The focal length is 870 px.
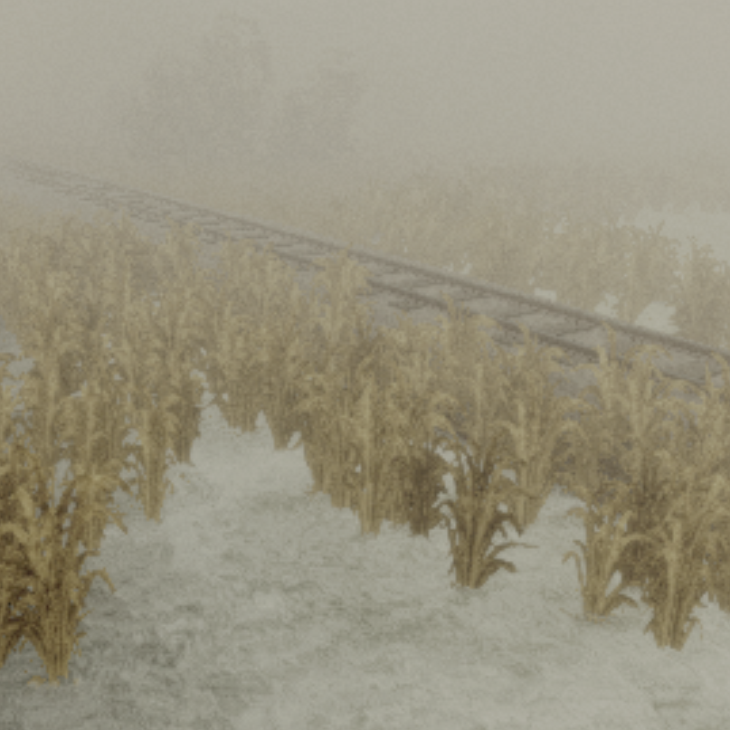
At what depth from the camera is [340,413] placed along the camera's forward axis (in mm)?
10223

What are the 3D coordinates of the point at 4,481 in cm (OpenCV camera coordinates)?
(-324, 104, 747)

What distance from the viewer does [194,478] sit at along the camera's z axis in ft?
35.8

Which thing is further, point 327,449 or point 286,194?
point 286,194

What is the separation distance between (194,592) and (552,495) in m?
4.74

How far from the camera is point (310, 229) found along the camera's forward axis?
85.2ft

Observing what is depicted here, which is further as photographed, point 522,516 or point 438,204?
point 438,204

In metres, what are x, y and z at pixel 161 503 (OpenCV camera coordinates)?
(-2.29, 1.52, 9.55)

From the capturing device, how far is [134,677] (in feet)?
24.2

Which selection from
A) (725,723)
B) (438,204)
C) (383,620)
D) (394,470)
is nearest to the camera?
(725,723)

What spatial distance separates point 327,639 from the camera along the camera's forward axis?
820cm

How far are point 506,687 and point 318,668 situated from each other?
1.59m

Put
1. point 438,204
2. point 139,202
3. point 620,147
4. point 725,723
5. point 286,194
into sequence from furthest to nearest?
point 620,147
point 286,194
point 139,202
point 438,204
point 725,723

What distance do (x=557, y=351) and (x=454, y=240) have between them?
11632 mm

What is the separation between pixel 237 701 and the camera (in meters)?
7.28

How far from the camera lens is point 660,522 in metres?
8.70

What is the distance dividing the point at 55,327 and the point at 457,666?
24.2ft

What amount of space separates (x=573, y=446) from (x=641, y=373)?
1129 mm

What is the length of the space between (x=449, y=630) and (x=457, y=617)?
252 millimetres

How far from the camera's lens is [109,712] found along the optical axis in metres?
6.96

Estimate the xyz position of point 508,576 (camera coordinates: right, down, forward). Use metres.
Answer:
(1.42, 2.16, 9.56)

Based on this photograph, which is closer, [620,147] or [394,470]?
[394,470]
